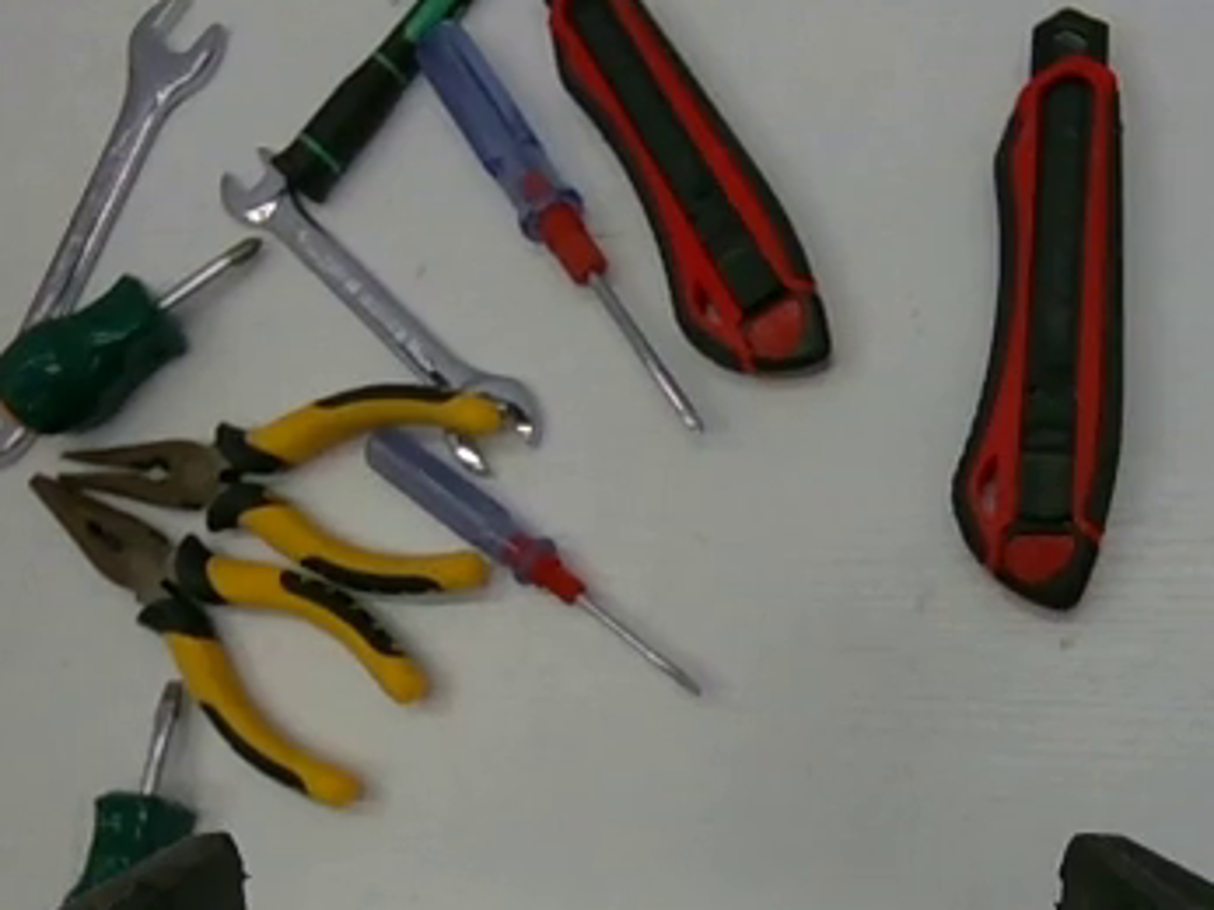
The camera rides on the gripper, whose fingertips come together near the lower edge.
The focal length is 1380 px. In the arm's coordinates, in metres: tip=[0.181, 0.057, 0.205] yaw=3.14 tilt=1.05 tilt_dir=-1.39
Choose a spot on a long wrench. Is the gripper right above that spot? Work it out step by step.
Long wrench: pixel (166, 75)
Where the gripper would land: (915, 893)
Gap right in the image ≈ -0.239 m
Gap up in the image ≈ 0.277 m
Image right, in the arm's axes = (cos(yaw), sin(yaw)) = (cos(3.14), sin(3.14)) = (-1.000, 0.002)
Image up, in the arm's axes = (-sin(yaw), cos(yaw)) = (-0.002, -1.000)
Move = gap right × image right + gap up × image up = -0.239 × (-1.000, 0.002) + 0.277 × (-0.002, -1.000) = (0.238, -0.277) m
Goal = tip + move = (0.181, 0.057) + (0.238, -0.277) = (0.419, -0.220) m
Distance to move = √(0.238² + (-0.277)²) = 0.365 m
Lined up (within 0.02 m)? 0.365 ≥ 0.02, so no
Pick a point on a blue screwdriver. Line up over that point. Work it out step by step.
Blue screwdriver: pixel (460, 75)
Where the gripper would land: (915, 893)
Gap right in the image ≈ -0.126 m
Gap up in the image ≈ 0.249 m
Image right, in the arm's axes = (cos(yaw), sin(yaw)) = (cos(3.14), sin(3.14)) = (-1.000, 0.002)
Image up, in the arm's axes = (-sin(yaw), cos(yaw)) = (-0.002, -1.000)
Move = gap right × image right + gap up × image up = -0.126 × (-1.000, 0.002) + 0.249 × (-0.002, -1.000) = (0.126, -0.249) m
Goal = tip + move = (0.181, 0.057) + (0.126, -0.249) = (0.307, -0.192) m
Distance to move = √(0.126² + (-0.249)²) = 0.279 m
Lined up before moving (within 0.02 m)? 0.279 ≥ 0.02, so no
